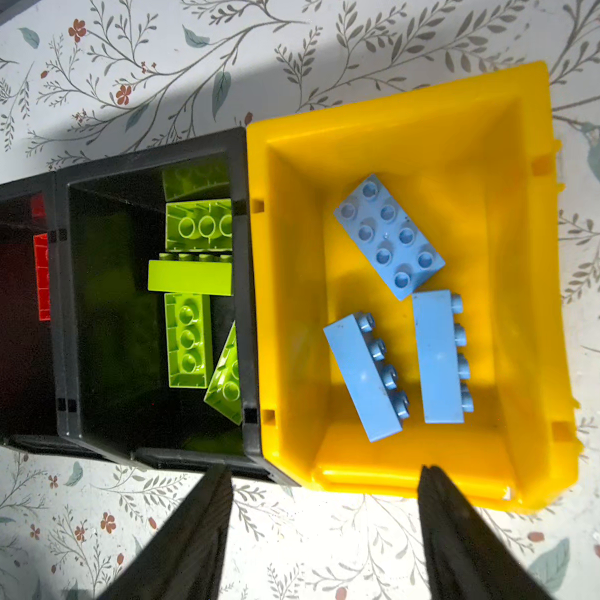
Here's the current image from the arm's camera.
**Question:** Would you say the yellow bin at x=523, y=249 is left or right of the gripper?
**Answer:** right

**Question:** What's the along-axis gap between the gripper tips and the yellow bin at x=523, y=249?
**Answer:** about 6.1 centimetres

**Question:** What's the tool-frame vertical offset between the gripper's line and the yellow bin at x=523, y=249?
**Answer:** up: 4.5 centimetres

